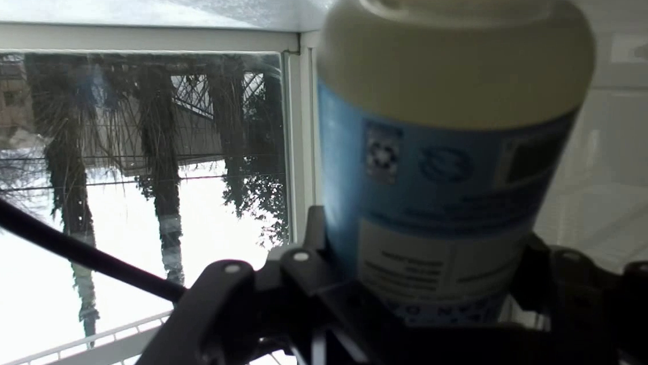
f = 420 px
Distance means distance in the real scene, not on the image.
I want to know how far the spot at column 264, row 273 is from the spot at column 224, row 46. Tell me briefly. Straight line: 41.9 centimetres.
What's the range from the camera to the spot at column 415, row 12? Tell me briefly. About 9.1 centimetres.
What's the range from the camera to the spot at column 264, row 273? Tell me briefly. About 12.2 centimetres.
